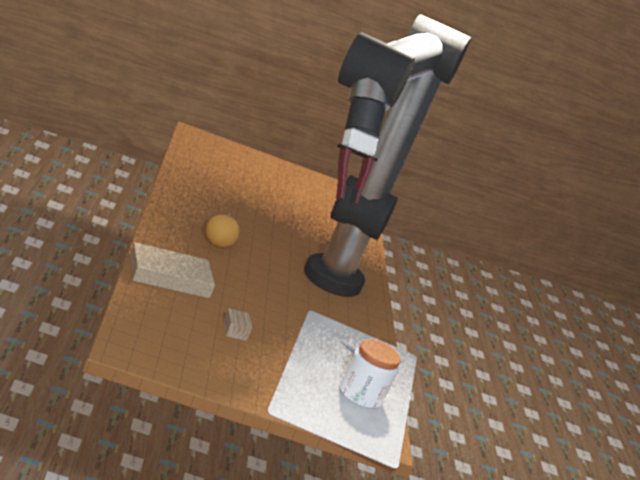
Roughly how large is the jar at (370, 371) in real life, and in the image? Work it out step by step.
True size ~ 12.6 cm
Edge pixels: (356, 404), (384, 343)
Size in pixels = sqrt((384 - 356)**2 + (404 - 343)**2) = 67 px
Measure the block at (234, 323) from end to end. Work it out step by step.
True size ~ 5.9 cm
Edge pixels: (223, 321), (251, 328)
Size in pixels = sqrt((251 - 223)**2 + (328 - 321)**2) = 29 px
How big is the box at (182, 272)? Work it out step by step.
True size ~ 16.8 cm
Edge pixels: (130, 260), (212, 279)
Size in pixels = sqrt((212 - 130)**2 + (279 - 260)**2) = 84 px
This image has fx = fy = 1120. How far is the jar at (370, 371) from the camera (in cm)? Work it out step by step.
Distance = focal length * true size / size in pixels = 1120 * 12.6 / 67 = 210.6 cm
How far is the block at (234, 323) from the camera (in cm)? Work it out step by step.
Distance = focal length * true size / size in pixels = 1120 * 5.9 / 29 = 227.9 cm
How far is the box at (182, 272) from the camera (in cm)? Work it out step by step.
Distance = focal length * true size / size in pixels = 1120 * 16.8 / 84 = 224.0 cm
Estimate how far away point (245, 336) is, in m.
2.170
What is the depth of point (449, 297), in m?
4.635
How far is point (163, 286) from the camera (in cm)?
223.6
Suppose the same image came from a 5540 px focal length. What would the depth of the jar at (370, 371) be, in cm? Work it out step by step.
Distance = focal length * true size / size in pixels = 5540 * 12.6 / 67 = 1041.9 cm
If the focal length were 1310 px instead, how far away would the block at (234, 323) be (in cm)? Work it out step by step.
Distance = focal length * true size / size in pixels = 1310 * 5.9 / 29 = 266.5 cm
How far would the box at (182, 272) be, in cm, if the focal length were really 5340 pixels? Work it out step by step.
Distance = focal length * true size / size in pixels = 5340 * 16.8 / 84 = 1068.0 cm
